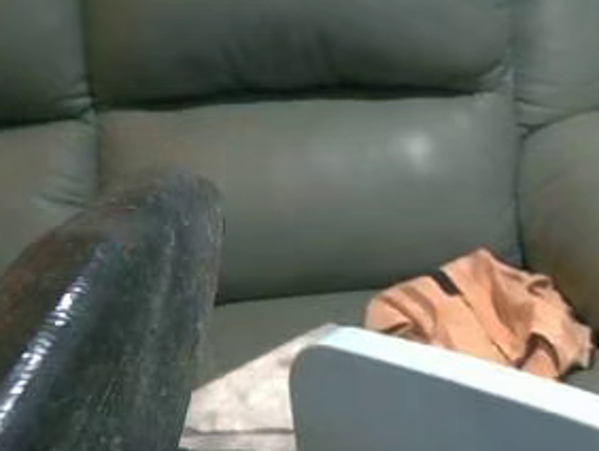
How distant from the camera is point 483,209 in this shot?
0.991 metres

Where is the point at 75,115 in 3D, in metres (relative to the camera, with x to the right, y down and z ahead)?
(-0.262, -0.132, 1.063)

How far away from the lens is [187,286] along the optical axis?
92 millimetres

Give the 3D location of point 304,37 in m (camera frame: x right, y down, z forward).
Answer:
(0.007, -0.219, 0.997)

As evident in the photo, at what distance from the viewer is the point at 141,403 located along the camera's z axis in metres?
0.080

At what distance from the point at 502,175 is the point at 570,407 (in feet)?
2.014

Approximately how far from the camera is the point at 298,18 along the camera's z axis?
38.88 inches

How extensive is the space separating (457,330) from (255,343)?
0.211m

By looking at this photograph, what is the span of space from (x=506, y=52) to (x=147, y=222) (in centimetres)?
100.4

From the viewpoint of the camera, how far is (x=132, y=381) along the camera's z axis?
3.05 inches

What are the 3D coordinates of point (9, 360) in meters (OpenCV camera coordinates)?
(-0.020, 0.009, 0.066)

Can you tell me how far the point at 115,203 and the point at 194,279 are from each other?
0.041 feet

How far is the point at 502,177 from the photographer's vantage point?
39.59 inches

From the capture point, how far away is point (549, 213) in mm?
933

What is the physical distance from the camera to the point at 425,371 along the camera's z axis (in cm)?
46.7

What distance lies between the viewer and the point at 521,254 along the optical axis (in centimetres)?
99.3

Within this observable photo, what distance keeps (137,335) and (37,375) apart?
0.014 m
